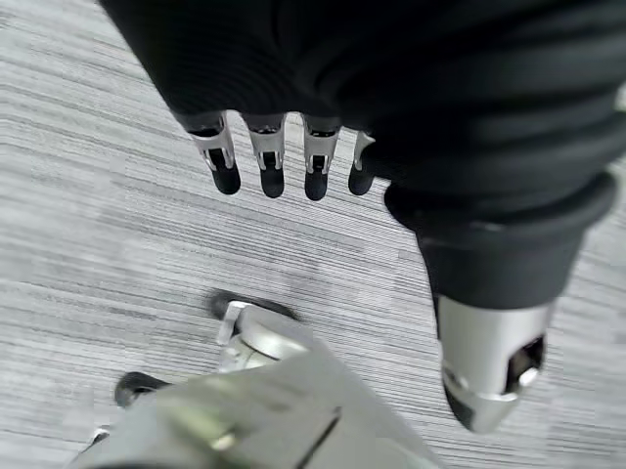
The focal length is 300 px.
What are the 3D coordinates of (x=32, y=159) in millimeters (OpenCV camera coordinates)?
(-516, -166, 554)

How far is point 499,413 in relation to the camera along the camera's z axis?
0.312ft

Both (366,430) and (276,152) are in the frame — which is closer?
(276,152)

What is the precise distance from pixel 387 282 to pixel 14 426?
759mm

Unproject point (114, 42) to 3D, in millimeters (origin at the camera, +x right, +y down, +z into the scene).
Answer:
(-396, -408, 597)

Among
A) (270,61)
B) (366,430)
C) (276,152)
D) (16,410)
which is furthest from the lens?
(16,410)

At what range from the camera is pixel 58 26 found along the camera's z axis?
576 mm

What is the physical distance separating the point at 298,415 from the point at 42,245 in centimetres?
61.6

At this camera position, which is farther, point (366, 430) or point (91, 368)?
point (91, 368)

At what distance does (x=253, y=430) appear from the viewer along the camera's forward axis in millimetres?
156

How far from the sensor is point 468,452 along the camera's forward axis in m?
0.725

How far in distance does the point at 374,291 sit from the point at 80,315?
0.578 metres

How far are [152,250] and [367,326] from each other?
0.472 meters

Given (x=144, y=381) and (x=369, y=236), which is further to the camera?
(x=369, y=236)

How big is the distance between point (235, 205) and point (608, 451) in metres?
1.200

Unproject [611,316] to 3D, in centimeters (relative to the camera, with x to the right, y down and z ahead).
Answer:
(84.2, 18.7, 87.0)

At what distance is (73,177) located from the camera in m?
0.568

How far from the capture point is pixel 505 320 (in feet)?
0.219

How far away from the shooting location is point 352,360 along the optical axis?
67.3cm

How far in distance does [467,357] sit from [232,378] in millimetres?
163

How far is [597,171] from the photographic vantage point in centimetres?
6.0

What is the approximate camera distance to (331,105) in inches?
3.02

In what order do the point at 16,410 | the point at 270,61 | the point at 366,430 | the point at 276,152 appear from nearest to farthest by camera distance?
the point at 270,61
the point at 276,152
the point at 366,430
the point at 16,410
